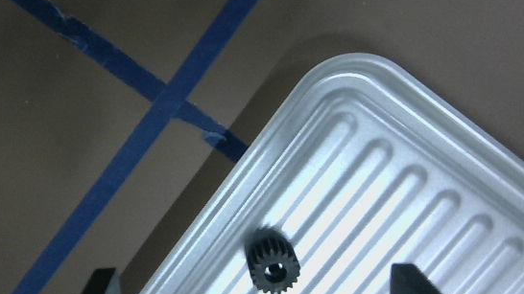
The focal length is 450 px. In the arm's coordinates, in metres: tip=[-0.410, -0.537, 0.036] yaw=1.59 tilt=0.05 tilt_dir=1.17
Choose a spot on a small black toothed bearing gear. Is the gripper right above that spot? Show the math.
Small black toothed bearing gear: at (273, 263)
Spot straight below the gripper: (242, 236)
Error right in the image ≈ 0.011 m
Error up in the image ≈ -0.006 m
Image right, in the arm's axes = (cos(yaw), sin(yaw)) = (cos(1.59), sin(1.59)) = (-0.019, 1.000)
Image up, in the arm's axes = (-sin(yaw), cos(yaw)) = (-1.000, -0.019)
Move = error right × image right + error up × image up = 0.011 × (-0.019, 1.000) + (-0.006) × (-1.000, -0.019) = (0.006, 0.011) m
Target = tip + move = (-0.410, -0.537) + (0.006, 0.011) = (-0.404, -0.526) m
Length of the move = √(0.006² + 0.011²) = 0.013 m
Lined up (within 0.02 m)? 0.013 < 0.02, so yes
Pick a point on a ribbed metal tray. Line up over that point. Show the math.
Ribbed metal tray: at (373, 175)
Spot straight below the gripper: (242, 236)
Error right in the image ≈ 0.057 m
Error up in the image ≈ 0.026 m
Image right, in the arm's axes = (cos(yaw), sin(yaw)) = (cos(1.59), sin(1.59)) = (-0.019, 1.000)
Image up, in the arm's axes = (-sin(yaw), cos(yaw)) = (-1.000, -0.019)
Move = error right × image right + error up × image up = 0.057 × (-0.019, 1.000) + 0.026 × (-1.000, -0.019) = (-0.027, 0.057) m
Target = tip + move = (-0.410, -0.537) + (-0.027, 0.057) = (-0.437, -0.480) m
Length of the move = √((-0.027)² + 0.057²) = 0.063 m
Lined up to begin with (within 0.02 m)? 0.063 ≥ 0.02, so no
